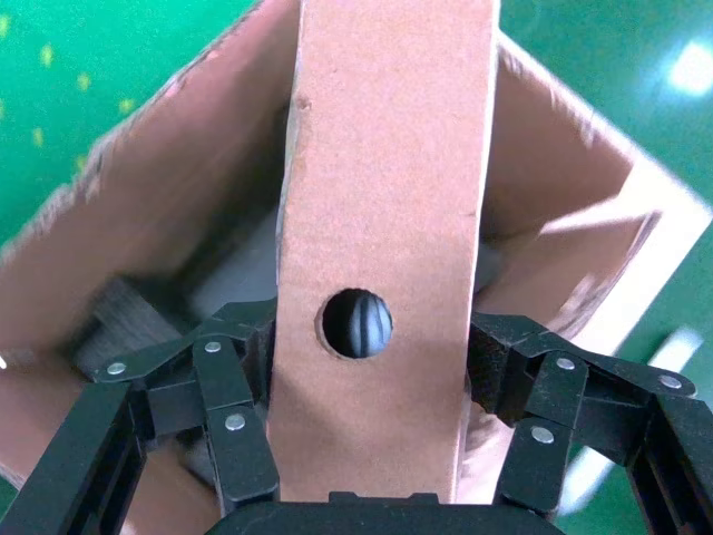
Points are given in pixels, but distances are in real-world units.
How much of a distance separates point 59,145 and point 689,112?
26.07 inches

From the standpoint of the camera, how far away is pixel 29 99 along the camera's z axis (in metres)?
0.478

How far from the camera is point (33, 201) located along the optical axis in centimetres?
47.7

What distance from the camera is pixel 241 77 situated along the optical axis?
0.363m

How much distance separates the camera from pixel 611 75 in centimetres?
52.9

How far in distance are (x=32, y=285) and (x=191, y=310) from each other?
0.200 meters

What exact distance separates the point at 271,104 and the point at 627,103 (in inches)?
14.87

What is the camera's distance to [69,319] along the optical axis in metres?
0.404

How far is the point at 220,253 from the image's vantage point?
0.525 meters

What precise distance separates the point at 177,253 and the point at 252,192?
10.3 cm

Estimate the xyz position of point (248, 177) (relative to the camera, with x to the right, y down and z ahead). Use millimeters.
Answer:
(-115, -95, 511)

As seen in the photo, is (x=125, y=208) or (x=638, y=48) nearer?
(x=125, y=208)

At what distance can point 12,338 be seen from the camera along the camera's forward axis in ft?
1.152

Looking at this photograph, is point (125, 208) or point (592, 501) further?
point (592, 501)

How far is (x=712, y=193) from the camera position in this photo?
21.12 inches

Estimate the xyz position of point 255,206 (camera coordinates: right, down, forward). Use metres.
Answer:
(-0.111, -0.066, 0.528)
